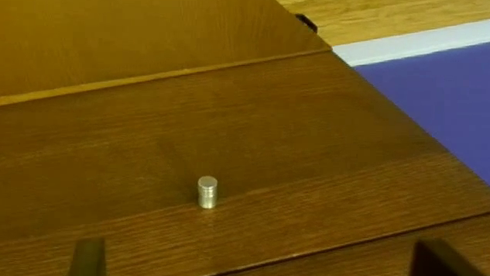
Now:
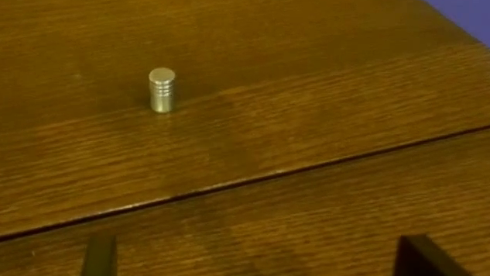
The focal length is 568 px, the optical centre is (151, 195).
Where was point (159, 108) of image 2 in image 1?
[205, 205]
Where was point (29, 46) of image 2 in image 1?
[103, 152]
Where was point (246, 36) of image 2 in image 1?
[268, 145]
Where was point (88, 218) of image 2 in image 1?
out of view
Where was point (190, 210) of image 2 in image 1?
out of view
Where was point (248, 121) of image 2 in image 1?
[271, 215]
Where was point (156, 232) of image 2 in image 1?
out of view
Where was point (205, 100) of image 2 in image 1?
[238, 198]
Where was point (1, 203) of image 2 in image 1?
out of view
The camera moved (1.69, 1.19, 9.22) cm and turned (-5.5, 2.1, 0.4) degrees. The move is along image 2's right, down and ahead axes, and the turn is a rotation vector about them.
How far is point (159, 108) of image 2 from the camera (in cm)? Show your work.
Match in image 1: (205, 205)
Lens distortion: small
With the camera's turn undone = (205, 205) rotated by (5.5, -2.1, -0.4) degrees = (184, 150)
Shift in y = 150 − 108 = 42 px
Pixels from centre = 150 − 195 = -45 px
Depth = (focal length × move down − pixels from centre × move ahead) / shift = (568 × 1.19 − (-45) × 9.22) / 42 = (675.92 − (-414.9)) / 42 = 1090.82 / 42 = 26.0 cm
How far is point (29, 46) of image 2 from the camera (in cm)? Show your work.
Match in image 1: (103, 152)
Lens distortion: small
With the camera's turn undone = (103, 152) rotated by (5.5, -2.1, -0.4) degrees = (81, 97)
Shift in x = 81 − 29 = 52 px
Pixels from centre = 81 − 151 = -70 px
Depth = (focal length × move right − pixels from centre × move ahead) / shift = (568 × 1.69 − (-70) × 9.22) / 52 = (959.92 − (-645.4)) / 52 = 1605.32 / 52 = 30.9 cm
